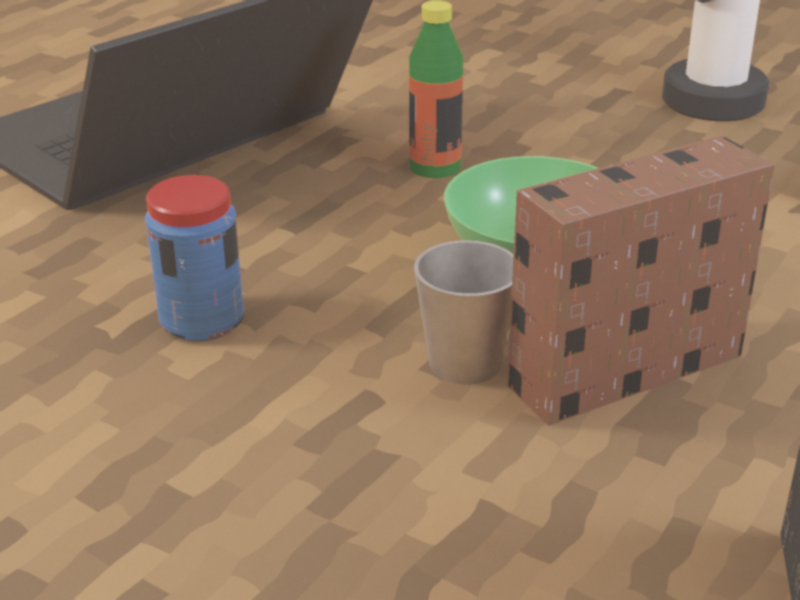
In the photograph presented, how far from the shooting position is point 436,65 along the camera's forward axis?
49.04 inches

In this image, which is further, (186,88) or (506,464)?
(186,88)

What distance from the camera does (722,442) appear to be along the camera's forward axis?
935 millimetres

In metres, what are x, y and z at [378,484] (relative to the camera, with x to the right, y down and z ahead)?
(-0.016, 0.135, 0.897)

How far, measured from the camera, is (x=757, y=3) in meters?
1.394

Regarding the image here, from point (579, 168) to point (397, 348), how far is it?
29.1 centimetres

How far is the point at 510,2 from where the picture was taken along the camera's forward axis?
1791 millimetres

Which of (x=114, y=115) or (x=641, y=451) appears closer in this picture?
(x=641, y=451)

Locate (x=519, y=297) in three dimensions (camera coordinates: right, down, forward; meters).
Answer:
(0.092, -0.002, 0.939)

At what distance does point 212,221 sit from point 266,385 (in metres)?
0.141

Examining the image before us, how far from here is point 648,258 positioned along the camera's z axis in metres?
0.916

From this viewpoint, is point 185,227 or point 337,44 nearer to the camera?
point 185,227

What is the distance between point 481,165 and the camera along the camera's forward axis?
119.6 cm

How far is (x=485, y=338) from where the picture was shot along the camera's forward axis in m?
0.971

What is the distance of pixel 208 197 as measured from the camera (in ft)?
3.298

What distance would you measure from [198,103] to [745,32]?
62.9 cm

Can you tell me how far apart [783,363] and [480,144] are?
19.13 inches
